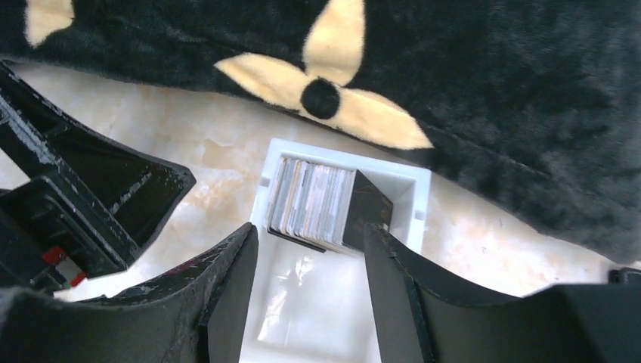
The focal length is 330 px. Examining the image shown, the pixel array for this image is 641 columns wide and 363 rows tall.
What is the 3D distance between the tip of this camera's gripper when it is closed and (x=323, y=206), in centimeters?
8.1

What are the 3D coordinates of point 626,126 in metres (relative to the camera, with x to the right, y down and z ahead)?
(0.174, -0.032, 0.184)

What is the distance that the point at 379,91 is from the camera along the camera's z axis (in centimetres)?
22.8

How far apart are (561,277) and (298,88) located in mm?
284

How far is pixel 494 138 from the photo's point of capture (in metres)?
0.21

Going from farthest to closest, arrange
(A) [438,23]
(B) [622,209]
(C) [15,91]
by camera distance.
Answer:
(B) [622,209], (A) [438,23], (C) [15,91]

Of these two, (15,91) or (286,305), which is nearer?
(15,91)

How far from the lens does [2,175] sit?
31.4 cm

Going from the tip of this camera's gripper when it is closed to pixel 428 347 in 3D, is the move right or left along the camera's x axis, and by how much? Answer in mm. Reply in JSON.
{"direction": "right", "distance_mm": 27}

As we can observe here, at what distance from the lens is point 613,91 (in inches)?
7.04

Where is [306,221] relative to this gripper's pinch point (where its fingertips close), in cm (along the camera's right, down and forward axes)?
(-0.6, 0.6, 7.8)

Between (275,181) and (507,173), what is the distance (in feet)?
0.52

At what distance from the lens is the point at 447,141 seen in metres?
0.23

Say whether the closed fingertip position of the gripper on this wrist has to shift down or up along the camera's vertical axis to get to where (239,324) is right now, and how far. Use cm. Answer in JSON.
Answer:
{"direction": "down", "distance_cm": 2.9}

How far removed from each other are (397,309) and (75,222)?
12.9cm

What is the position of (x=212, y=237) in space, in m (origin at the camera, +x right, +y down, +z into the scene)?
(-0.100, 0.049, 0.300)

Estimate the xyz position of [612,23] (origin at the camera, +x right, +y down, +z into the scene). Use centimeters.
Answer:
(15.3, -8.4, 17.0)

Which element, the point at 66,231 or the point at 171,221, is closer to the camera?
the point at 66,231

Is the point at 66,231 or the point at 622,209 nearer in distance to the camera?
the point at 66,231

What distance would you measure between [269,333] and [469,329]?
259 mm

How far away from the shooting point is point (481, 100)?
201mm

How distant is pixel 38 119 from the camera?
131mm

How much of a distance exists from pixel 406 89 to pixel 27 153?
0.20 m

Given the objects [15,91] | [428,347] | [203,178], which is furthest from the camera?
[203,178]

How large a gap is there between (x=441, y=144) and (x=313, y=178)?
0.309 feet

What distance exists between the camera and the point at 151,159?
0.604ft

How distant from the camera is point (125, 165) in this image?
0.17 meters
